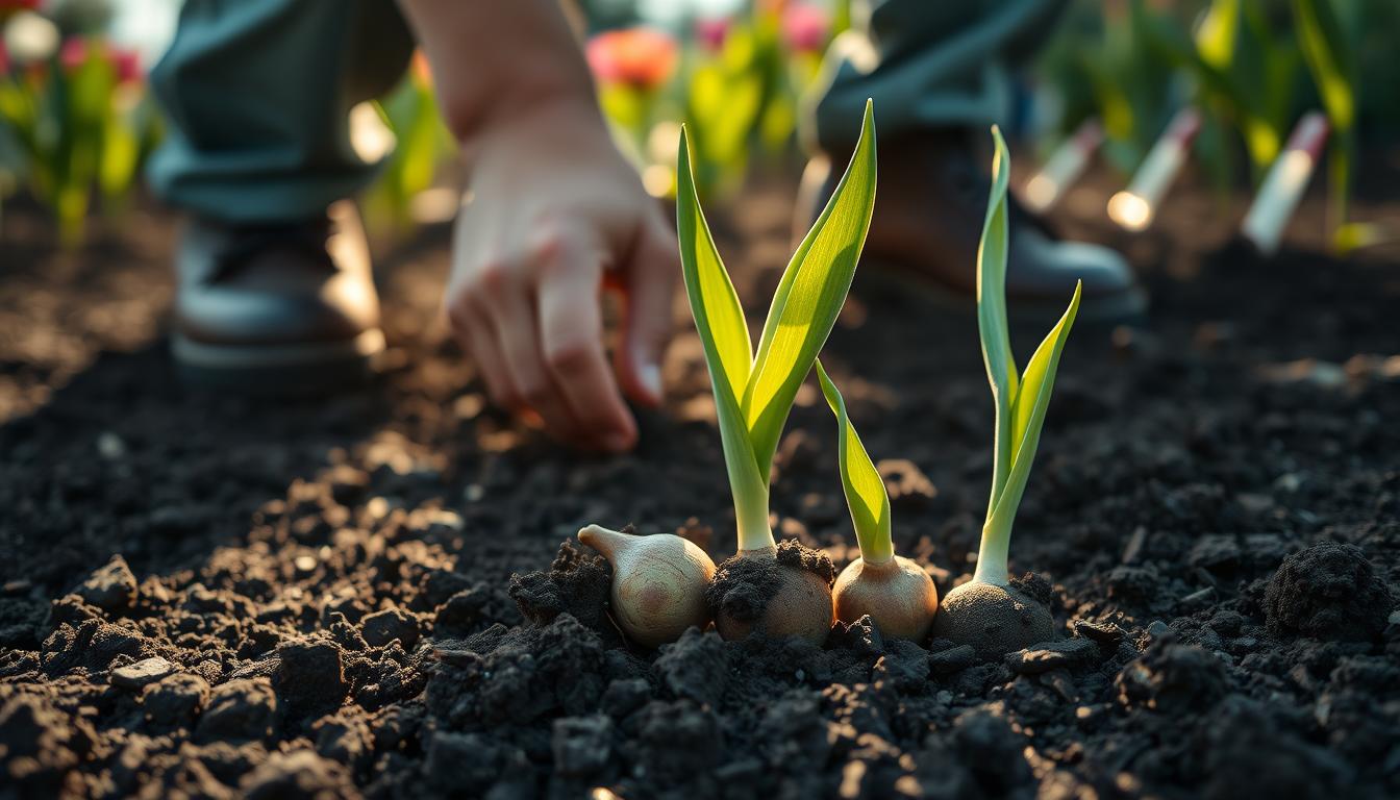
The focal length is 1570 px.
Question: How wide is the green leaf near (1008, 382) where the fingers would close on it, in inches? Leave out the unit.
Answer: 0.9

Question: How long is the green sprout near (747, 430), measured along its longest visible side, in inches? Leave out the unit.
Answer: 7.5

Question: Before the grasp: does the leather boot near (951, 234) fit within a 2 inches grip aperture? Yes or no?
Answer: no

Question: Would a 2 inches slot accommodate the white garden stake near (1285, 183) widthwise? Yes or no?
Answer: yes

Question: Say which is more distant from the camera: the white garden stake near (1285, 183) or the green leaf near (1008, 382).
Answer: white garden stake

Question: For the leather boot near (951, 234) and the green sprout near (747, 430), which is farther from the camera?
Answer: leather boot

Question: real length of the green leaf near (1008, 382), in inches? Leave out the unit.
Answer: 6.3

